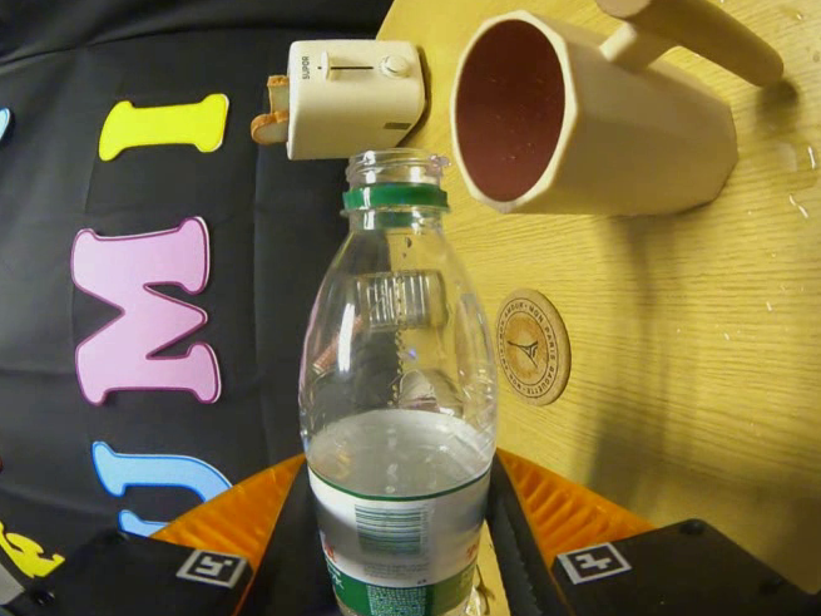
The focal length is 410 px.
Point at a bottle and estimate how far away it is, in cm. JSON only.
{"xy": [399, 365], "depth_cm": 10.4}
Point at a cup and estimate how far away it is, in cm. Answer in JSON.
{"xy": [593, 133], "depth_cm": 9.6}
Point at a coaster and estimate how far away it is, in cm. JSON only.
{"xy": [532, 338], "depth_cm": 29.9}
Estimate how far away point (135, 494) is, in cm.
53.6
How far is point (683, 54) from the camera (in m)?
0.127
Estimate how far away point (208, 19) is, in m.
0.716
